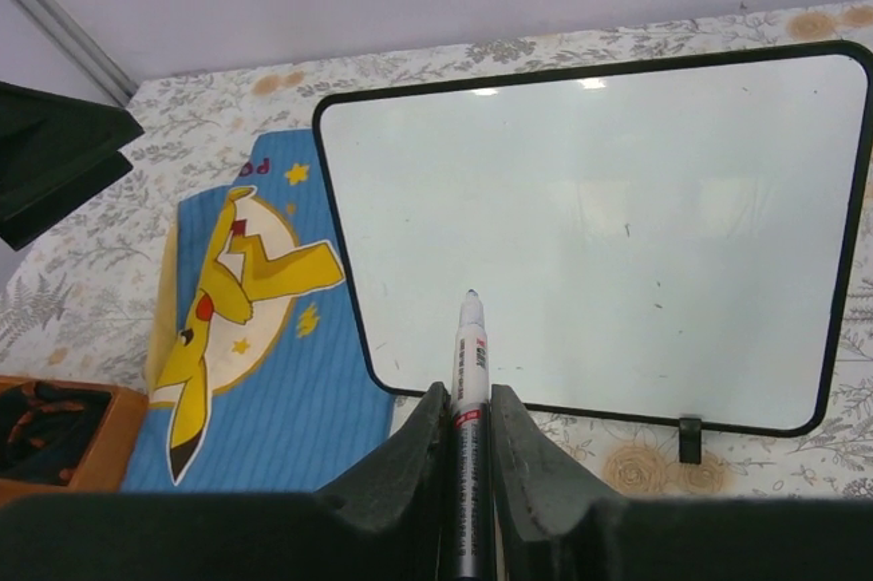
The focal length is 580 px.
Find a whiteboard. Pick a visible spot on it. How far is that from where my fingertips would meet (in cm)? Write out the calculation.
Where the fingertips would meet: at (472, 399), depth ≈ 14.9 cm
Whiteboard: at (629, 197), depth ≈ 31.0 cm
Forward = object depth − fingertip depth = 31.0 − 14.9 = 16.1 cm
Right of the fingertips ≈ 8.4 cm
Down from the fingertips ≈ -8.8 cm
Straight-line distance = √(forward² + right² + down²) = √(16.1² + 8.4² + (-8.8)²) = 20.2 cm
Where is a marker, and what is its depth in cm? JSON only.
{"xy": [467, 568], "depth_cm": 9.3}
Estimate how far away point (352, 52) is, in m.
0.719
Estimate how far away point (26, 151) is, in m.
0.244
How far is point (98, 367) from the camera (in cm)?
57.0
